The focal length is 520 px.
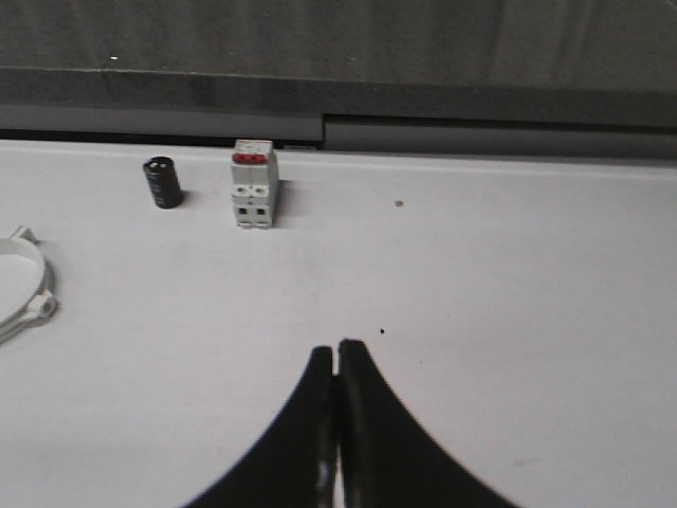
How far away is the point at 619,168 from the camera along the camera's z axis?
1.974 ft

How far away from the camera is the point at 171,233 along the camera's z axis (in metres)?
0.516

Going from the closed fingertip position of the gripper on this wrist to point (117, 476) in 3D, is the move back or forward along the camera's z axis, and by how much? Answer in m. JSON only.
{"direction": "forward", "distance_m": 0.230}

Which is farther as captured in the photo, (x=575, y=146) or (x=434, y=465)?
(x=575, y=146)

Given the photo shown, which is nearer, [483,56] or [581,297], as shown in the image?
[581,297]

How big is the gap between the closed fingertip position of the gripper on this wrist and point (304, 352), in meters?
0.310

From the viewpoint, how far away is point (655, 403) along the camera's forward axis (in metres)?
0.392

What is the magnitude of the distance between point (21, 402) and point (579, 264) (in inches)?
18.99

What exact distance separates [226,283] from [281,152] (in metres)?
0.205

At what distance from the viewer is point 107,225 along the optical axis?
52.3 cm

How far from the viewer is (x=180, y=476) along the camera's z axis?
0.348 metres

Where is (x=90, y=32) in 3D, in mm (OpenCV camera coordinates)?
(-282, -241, 605)

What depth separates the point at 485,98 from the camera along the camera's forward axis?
546 millimetres

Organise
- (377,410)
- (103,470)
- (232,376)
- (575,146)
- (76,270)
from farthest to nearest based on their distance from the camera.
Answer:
(575,146), (76,270), (232,376), (103,470), (377,410)

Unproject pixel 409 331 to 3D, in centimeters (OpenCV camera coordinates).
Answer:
(6.2, 7.5, 43.6)

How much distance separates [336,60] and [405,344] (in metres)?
0.322

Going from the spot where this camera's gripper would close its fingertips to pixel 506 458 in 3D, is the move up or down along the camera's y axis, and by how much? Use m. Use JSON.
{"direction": "down", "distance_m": 0.117}

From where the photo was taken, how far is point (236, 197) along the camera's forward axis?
0.495 meters

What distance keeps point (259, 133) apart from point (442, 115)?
0.214 meters

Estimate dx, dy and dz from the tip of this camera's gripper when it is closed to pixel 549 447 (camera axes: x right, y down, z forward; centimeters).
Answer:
(14.6, 11.1, 25.0)

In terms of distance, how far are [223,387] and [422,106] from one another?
349 mm

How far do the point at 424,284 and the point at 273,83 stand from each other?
10.26 inches

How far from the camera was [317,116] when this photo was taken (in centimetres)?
60.0

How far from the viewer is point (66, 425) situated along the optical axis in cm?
37.1

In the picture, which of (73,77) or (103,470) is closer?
(103,470)

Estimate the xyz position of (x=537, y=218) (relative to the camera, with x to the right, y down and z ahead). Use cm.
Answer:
(21.0, -2.4, 54.1)

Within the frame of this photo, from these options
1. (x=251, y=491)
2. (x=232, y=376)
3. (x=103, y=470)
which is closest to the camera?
(x=251, y=491)
